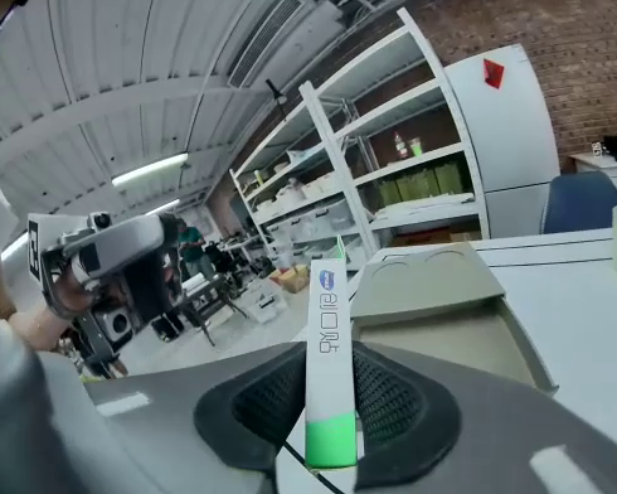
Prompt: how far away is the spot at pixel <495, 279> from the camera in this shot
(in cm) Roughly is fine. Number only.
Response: 20

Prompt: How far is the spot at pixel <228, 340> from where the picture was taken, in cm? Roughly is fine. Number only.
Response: 202

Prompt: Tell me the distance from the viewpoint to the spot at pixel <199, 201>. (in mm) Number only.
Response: 5546

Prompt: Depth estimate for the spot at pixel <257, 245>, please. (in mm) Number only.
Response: 4201

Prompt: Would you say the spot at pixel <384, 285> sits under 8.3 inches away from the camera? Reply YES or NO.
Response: NO.

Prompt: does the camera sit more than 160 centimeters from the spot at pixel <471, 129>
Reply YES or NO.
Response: NO.

